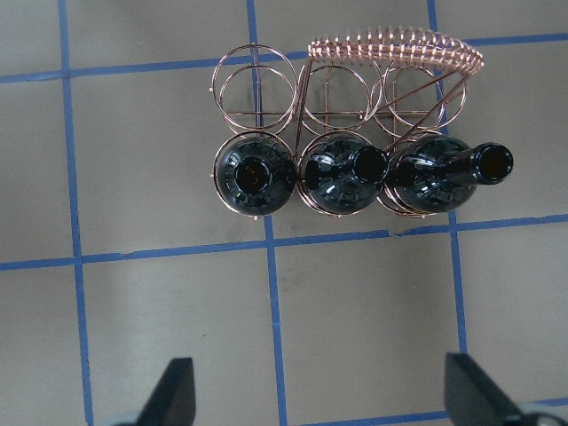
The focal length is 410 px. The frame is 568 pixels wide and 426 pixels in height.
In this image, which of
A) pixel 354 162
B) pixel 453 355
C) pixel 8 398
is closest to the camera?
pixel 453 355

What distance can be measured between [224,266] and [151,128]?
0.652 feet

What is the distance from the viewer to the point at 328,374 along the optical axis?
1.716 feet

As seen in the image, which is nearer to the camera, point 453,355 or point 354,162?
point 453,355

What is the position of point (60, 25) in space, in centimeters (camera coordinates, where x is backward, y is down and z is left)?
(-52.2, -23.9, 28.6)

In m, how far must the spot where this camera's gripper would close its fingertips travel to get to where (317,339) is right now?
0.379

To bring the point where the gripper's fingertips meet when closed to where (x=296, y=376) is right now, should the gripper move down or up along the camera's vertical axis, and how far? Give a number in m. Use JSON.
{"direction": "down", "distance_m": 0.149}

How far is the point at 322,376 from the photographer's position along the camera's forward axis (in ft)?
1.716

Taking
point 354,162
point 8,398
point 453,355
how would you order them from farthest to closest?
1. point 8,398
2. point 354,162
3. point 453,355

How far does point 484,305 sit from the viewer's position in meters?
0.529

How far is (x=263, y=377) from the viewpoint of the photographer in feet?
1.710

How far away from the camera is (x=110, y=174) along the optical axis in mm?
521

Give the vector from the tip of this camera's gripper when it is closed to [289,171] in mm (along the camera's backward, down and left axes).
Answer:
(-200, -94, 8)

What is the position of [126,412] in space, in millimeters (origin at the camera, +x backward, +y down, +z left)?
(-517, 250, 200)

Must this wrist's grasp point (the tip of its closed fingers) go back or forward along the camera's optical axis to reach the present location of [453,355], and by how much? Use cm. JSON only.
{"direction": "back", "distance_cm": 2.0}

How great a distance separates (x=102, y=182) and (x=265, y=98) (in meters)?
0.232

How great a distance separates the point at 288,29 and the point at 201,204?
0.821 feet

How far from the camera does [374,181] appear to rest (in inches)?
10.94

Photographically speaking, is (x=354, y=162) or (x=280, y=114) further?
(x=280, y=114)

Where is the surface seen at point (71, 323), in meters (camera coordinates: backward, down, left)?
(-0.517, 0.139, 0.269)

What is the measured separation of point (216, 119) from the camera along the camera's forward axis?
0.525 m

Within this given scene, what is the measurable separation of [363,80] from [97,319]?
1.481 ft

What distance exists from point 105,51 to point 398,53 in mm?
442

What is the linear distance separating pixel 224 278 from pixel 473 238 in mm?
323

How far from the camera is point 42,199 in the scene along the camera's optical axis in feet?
1.700

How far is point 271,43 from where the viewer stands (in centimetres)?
52.8
